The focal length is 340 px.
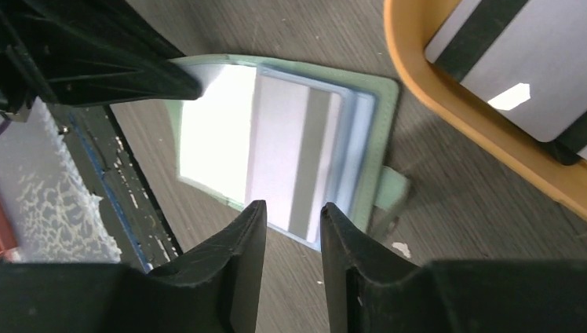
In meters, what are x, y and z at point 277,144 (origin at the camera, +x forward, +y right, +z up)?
(0.199, -0.009, 0.013)

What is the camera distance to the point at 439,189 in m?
0.155

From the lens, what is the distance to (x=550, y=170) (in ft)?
0.346

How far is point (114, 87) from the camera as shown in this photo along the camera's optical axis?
0.672 ft

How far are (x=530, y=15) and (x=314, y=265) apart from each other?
164mm

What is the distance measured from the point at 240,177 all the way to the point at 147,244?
0.165 meters

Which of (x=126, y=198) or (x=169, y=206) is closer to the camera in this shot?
(x=169, y=206)

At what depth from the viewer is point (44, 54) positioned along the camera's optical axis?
0.169m

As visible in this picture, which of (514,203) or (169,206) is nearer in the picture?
(514,203)

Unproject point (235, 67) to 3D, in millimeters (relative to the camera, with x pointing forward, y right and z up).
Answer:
(200, -34, 58)

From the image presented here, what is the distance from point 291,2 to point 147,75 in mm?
91

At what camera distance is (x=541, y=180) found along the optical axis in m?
0.094

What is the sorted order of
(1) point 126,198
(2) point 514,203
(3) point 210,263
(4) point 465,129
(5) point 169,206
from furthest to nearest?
1. (1) point 126,198
2. (5) point 169,206
3. (2) point 514,203
4. (4) point 465,129
5. (3) point 210,263

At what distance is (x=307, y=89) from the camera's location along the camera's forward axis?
0.593 feet

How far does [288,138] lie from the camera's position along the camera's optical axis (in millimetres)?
194

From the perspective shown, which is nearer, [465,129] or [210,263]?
[210,263]

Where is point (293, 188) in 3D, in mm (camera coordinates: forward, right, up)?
(201, 0, -13)

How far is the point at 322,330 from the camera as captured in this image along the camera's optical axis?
0.220 metres

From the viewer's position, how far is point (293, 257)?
22.0 centimetres

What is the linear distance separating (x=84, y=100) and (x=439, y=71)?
192 mm

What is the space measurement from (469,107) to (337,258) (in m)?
0.079

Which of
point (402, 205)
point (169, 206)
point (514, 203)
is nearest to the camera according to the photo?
point (514, 203)

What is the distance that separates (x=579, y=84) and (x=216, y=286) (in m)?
0.123
